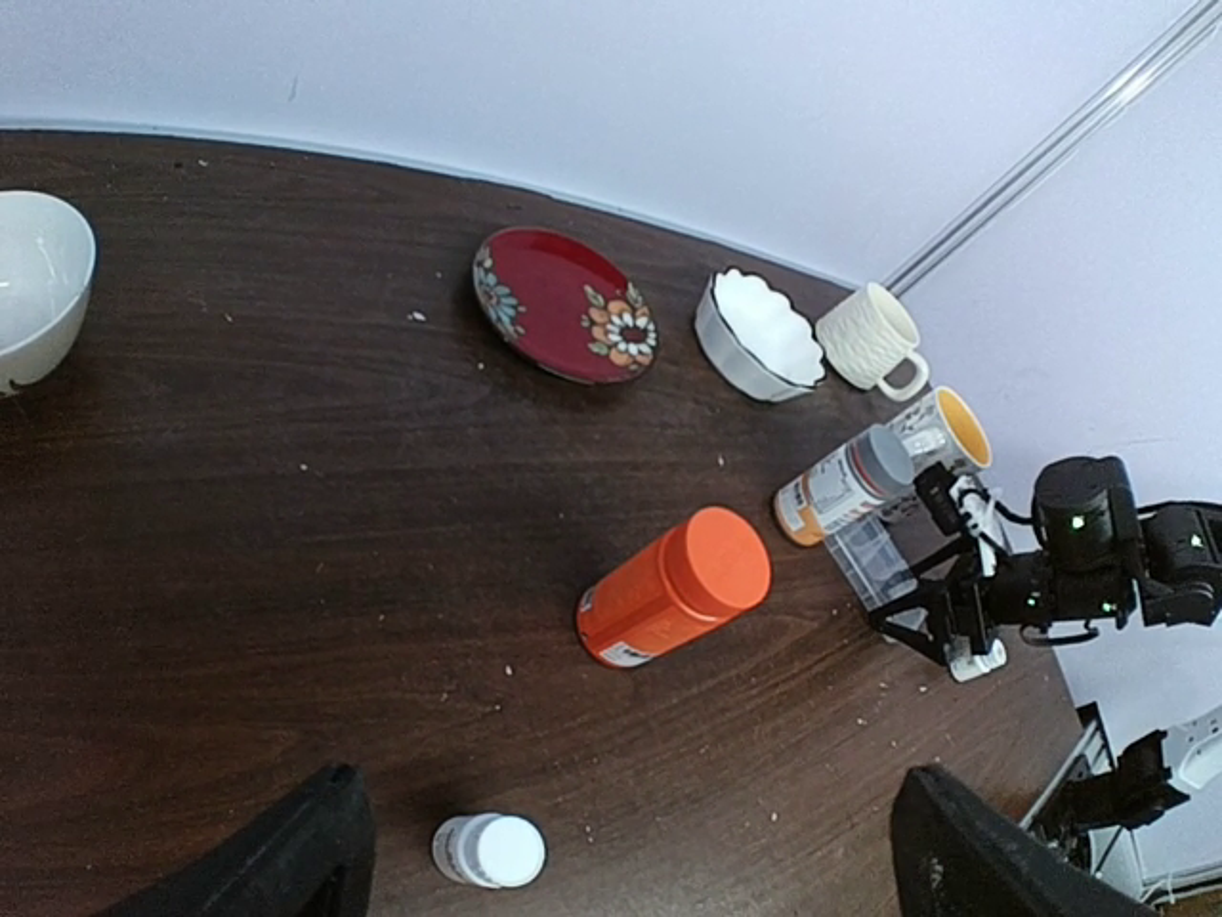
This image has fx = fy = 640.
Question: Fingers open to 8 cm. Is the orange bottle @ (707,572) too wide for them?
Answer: Nope.

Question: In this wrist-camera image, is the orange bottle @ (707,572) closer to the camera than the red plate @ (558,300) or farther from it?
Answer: Closer.

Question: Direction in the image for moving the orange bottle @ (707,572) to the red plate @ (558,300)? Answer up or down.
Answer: Up.

